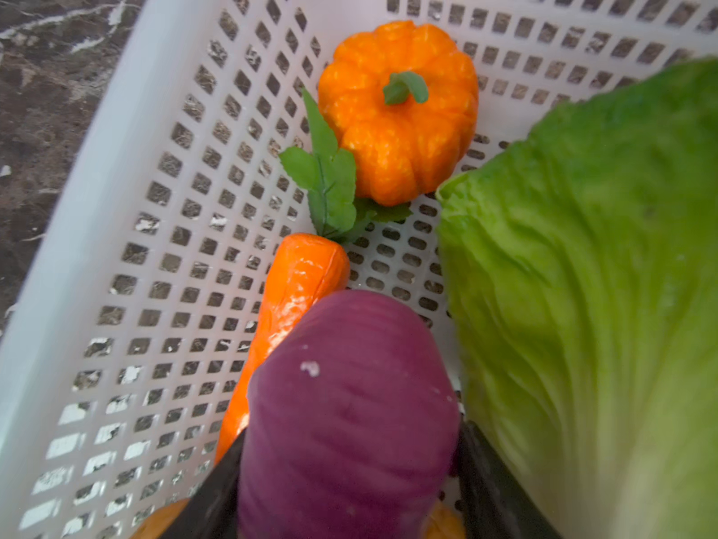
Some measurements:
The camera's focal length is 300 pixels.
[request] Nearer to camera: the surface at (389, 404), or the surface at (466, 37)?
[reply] surface at (389, 404)
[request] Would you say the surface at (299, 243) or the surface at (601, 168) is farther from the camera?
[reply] surface at (299, 243)
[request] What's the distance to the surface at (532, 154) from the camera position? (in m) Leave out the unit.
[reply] 0.082
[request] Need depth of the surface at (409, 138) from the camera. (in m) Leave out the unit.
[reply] 0.127
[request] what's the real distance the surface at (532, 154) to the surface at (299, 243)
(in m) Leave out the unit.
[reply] 0.099
